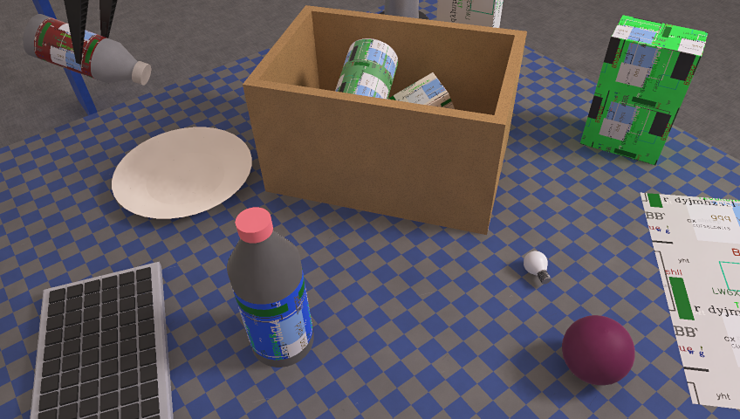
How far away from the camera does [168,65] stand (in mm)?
2625

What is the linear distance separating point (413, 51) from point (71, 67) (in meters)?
0.461

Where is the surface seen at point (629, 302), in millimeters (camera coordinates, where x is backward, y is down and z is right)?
(-650, 103, 288)

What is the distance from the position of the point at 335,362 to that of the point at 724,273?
0.457m

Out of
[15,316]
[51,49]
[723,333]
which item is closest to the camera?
[723,333]

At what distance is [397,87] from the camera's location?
33.05 inches

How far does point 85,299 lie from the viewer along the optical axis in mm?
653

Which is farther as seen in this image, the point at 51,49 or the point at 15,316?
the point at 51,49

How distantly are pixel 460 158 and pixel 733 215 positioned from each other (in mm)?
373

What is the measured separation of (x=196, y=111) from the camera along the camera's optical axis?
929mm

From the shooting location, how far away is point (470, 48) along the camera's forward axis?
763 millimetres

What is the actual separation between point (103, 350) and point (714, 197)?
29.83 inches

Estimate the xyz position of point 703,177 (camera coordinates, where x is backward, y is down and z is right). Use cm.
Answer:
(-78.8, -4.3, 45.0)

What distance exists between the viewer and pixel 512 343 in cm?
61.8

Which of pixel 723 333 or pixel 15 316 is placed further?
pixel 15 316

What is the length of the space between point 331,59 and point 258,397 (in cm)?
48.0

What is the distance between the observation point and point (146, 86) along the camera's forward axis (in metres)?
2.506

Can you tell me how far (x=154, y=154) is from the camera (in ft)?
2.755

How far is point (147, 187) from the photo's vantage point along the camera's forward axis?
0.800m

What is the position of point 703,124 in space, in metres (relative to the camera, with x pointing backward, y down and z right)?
(-2.216, -0.322, 1.264)

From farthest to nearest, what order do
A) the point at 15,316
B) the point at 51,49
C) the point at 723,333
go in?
the point at 51,49, the point at 15,316, the point at 723,333

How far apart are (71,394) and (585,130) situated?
711 millimetres
